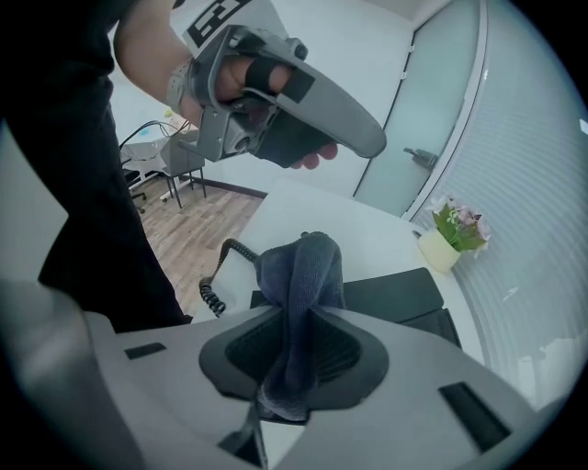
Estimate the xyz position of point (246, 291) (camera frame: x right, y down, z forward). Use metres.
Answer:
(-0.061, 0.072, 0.162)

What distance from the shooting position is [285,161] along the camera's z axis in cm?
13.6

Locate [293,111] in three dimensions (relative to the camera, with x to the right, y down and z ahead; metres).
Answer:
(-0.001, -0.083, 0.076)

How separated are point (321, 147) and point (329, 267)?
10.7cm

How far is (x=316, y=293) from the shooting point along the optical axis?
103 millimetres

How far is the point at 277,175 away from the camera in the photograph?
1.492m

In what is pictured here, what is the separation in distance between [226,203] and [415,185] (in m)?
1.697

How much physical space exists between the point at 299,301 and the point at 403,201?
850 millimetres

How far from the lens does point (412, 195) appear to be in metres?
0.578

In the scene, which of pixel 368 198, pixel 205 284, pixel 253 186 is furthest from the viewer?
pixel 253 186

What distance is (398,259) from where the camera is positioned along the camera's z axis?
281 mm

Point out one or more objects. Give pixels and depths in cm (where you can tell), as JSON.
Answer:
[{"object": "small flower pot", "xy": [447, 240]}, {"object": "dark blue cloth", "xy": [307, 272], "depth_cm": 10.5}, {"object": "phone", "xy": [397, 292]}]

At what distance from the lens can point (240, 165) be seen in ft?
4.795

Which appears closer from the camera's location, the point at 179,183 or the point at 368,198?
the point at 368,198

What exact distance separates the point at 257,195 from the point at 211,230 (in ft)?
2.459

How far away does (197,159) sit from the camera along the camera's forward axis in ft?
3.683

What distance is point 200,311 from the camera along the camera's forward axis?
0.431ft

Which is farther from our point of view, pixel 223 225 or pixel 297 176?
pixel 297 176
